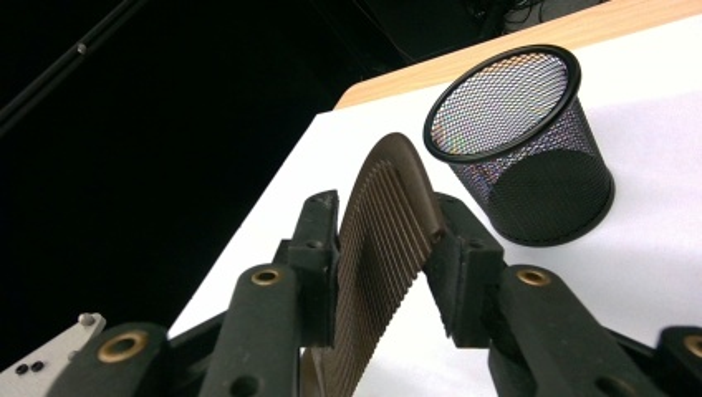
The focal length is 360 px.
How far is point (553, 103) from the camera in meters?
0.23

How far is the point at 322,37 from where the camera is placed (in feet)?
4.71

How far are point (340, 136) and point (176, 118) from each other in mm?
852

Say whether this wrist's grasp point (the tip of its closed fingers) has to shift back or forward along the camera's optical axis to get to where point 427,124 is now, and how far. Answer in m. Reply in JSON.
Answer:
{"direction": "forward", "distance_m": 0.121}

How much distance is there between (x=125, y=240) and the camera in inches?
43.26

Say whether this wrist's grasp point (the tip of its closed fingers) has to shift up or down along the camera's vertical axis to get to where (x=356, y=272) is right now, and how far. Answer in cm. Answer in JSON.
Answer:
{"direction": "down", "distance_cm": 1.9}

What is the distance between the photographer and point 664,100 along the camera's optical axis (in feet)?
0.81

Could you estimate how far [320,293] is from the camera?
0.257ft

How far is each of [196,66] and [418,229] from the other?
130.6 cm

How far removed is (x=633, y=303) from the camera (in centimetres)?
19.0

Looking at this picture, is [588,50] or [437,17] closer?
[588,50]

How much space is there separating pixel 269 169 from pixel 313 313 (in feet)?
4.50

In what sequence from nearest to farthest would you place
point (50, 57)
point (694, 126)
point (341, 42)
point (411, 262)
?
point (411, 262)
point (694, 126)
point (50, 57)
point (341, 42)

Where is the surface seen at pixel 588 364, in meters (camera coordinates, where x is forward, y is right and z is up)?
(0.049, 0.033, -0.023)

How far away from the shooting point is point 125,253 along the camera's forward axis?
1.10 metres

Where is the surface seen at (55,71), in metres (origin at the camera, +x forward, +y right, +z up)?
(0.954, -0.788, 0.336)

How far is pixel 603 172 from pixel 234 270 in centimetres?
43.3

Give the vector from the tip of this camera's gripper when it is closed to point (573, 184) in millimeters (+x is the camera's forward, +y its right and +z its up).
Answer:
(91, 118, 14)

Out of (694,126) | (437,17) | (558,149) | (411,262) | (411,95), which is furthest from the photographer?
(437,17)

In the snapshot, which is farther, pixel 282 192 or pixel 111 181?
pixel 111 181

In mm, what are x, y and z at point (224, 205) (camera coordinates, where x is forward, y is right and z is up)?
(1294, -453, -30)

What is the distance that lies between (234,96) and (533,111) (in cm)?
121.9

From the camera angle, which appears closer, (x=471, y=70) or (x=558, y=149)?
(x=558, y=149)

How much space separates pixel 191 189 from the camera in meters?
1.21

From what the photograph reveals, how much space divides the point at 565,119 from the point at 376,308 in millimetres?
143

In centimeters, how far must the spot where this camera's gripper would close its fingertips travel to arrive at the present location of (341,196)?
32.4

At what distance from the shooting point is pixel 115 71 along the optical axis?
1.04 m
